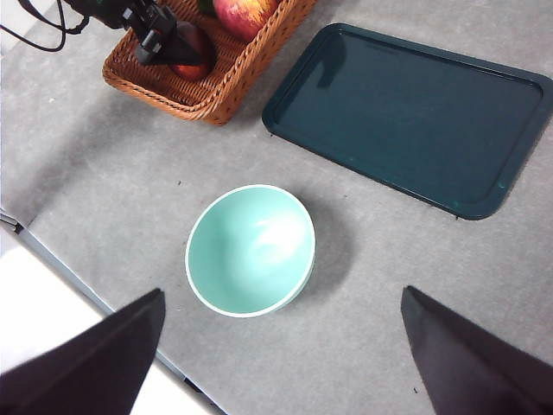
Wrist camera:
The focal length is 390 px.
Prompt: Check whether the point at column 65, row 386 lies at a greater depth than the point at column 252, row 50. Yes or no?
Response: no

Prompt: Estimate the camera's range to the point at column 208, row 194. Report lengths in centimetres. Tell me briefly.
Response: About 44.2 cm from the camera.

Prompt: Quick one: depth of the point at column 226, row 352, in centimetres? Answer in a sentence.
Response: The depth is 36.3 cm.

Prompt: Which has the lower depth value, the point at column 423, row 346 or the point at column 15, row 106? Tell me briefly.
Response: The point at column 423, row 346, it seems.

